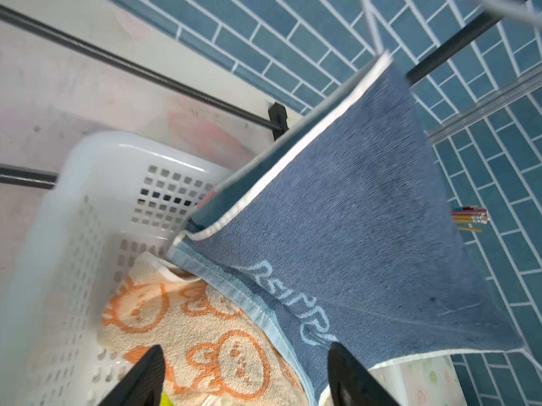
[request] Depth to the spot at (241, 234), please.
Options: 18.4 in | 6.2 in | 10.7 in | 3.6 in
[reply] 6.2 in
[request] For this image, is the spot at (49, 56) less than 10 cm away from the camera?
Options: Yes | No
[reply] No
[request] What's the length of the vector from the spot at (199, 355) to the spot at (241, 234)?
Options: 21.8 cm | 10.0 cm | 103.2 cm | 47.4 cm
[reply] 10.0 cm
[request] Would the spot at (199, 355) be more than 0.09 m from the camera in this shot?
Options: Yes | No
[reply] Yes
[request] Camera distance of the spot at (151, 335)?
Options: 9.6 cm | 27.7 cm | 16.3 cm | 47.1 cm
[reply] 16.3 cm
